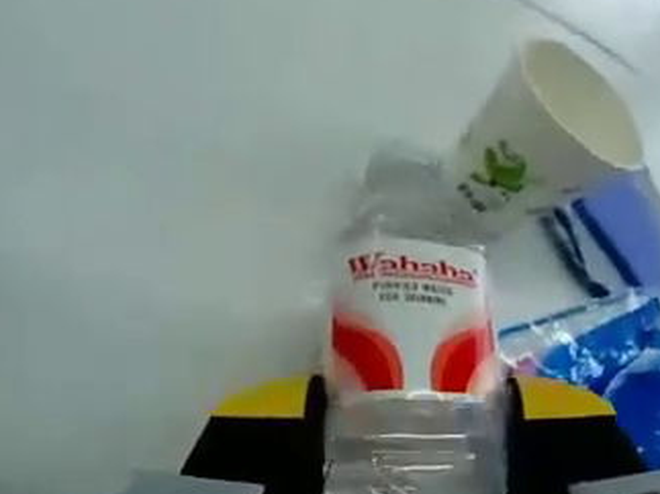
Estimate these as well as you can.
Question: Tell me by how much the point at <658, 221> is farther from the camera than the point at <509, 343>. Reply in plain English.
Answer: My estimate is 2.7 in.

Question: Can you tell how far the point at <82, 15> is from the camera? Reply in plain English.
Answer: Looks like 7.2 in.

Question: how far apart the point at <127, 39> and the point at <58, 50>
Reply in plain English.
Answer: Straight line: 1.5 in.

